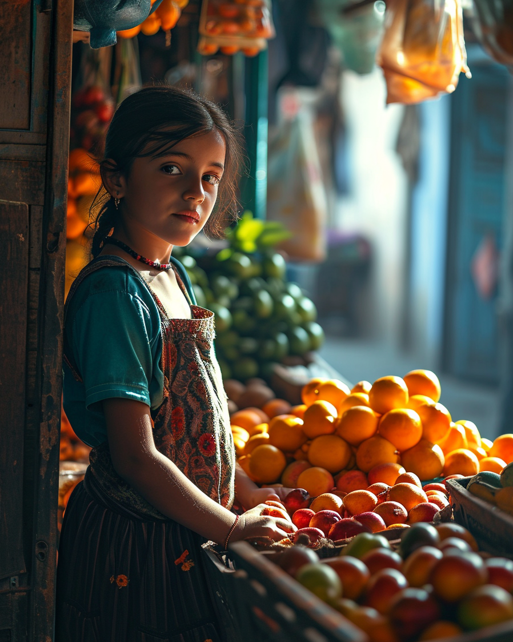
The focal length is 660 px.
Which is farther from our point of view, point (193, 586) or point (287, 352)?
point (287, 352)

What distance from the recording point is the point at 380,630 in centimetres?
98

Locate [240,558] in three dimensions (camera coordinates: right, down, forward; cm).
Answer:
(-3, 41, 115)

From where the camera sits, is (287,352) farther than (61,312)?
Yes

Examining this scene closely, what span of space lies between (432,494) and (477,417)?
4901mm

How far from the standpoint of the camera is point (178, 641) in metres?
1.48

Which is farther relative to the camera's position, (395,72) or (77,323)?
(395,72)

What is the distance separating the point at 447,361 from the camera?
7999mm

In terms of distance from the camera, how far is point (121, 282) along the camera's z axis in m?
1.47

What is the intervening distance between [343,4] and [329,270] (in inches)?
274

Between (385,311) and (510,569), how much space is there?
963 centimetres

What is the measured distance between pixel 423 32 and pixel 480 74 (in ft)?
16.8

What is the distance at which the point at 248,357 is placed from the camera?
3688mm

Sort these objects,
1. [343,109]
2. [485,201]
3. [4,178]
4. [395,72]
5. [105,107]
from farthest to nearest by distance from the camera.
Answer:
[343,109] > [485,201] > [105,107] > [395,72] > [4,178]

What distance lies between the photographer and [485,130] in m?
7.34

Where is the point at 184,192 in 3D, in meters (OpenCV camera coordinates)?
(-0.17, -0.30, 1.56)

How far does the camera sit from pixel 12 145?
144cm

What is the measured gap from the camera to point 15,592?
4.79 feet

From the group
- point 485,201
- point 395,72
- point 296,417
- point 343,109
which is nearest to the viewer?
point 296,417

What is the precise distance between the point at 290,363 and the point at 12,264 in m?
2.30

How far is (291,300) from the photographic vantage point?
3882 millimetres

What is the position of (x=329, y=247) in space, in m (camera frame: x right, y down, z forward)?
(1.20, -1.21, 10.88)

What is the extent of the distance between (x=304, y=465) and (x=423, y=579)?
103 centimetres
